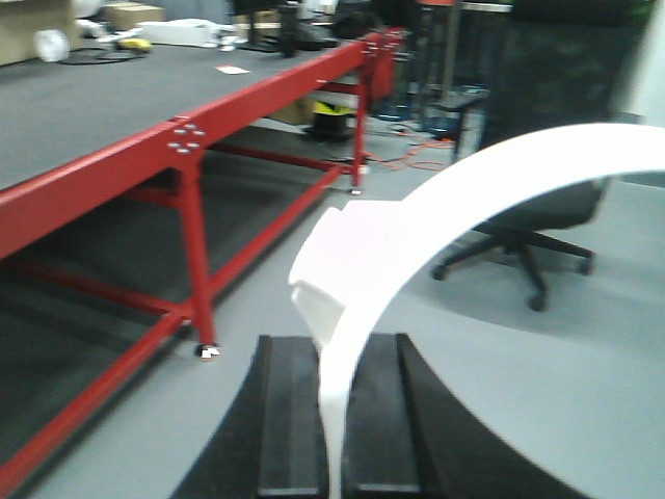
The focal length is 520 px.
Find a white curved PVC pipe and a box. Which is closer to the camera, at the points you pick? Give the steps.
White curved PVC pipe: at (364, 250), depth ≈ 10.8 cm
Box: at (123, 15), depth ≈ 239.9 cm
Compare the depths: 10.8 < 239.9
Closer: white curved PVC pipe
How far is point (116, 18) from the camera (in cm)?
241.8
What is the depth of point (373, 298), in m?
0.095
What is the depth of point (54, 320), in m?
1.832
